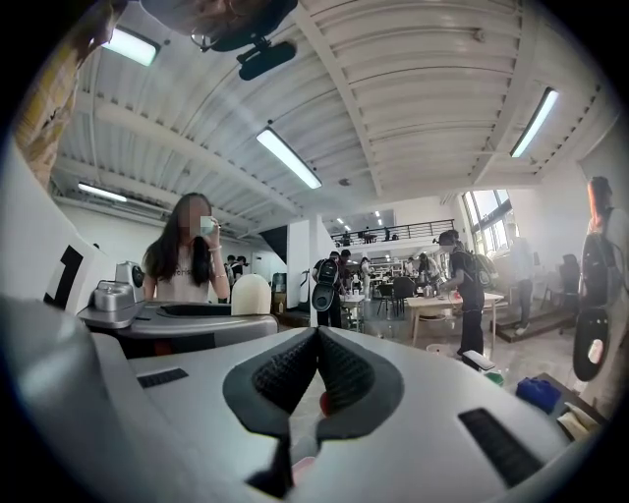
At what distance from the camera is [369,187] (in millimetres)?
2839

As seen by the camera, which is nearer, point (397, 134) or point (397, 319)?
point (397, 134)

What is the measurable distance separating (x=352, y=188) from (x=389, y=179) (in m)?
0.764

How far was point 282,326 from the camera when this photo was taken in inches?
137.33

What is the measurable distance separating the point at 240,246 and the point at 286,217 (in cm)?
210.3

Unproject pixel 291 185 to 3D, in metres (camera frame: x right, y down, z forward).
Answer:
(-0.536, -1.339, 2.776)

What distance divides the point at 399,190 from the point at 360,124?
177.6 cm

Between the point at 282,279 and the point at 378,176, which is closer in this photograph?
the point at 378,176

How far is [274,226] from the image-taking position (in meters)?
4.144

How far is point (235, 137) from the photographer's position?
1550mm

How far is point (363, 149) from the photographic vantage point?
176.7 cm

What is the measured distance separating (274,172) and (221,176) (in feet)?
3.368

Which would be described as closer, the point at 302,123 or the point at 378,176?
the point at 302,123

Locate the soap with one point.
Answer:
(252, 295)

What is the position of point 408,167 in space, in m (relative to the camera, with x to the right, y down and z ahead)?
(1.562, -1.480, 2.146)

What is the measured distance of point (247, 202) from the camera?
3330 millimetres

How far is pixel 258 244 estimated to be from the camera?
199.11 inches

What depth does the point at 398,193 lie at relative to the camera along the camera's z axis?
8.874 ft
